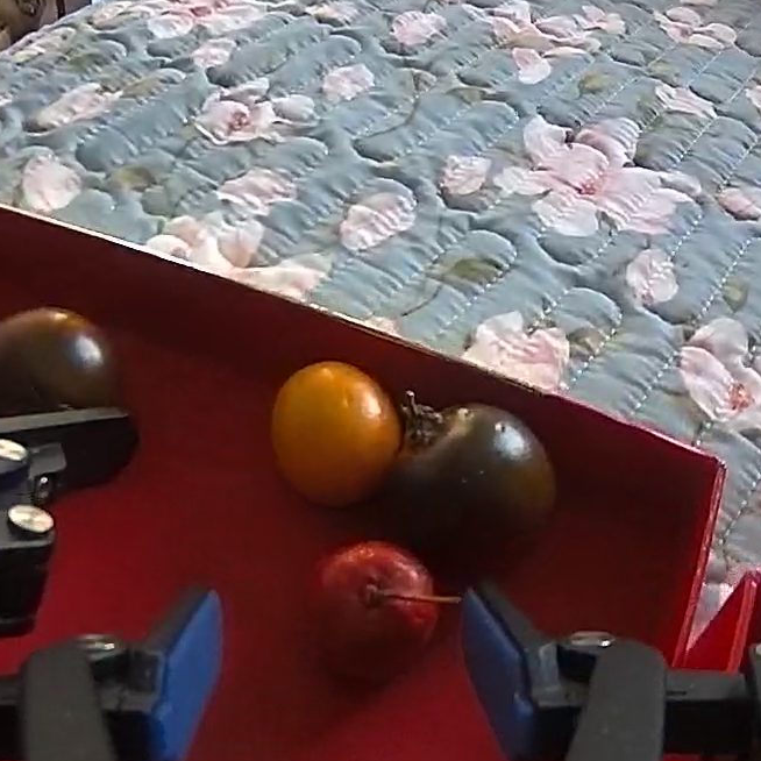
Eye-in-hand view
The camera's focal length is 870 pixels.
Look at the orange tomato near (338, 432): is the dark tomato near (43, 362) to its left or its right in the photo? left
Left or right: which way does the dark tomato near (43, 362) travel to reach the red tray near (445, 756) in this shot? right
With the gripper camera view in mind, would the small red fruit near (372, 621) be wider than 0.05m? no
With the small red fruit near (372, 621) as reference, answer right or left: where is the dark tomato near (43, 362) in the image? left
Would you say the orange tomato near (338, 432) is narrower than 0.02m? no
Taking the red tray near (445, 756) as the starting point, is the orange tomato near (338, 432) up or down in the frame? up
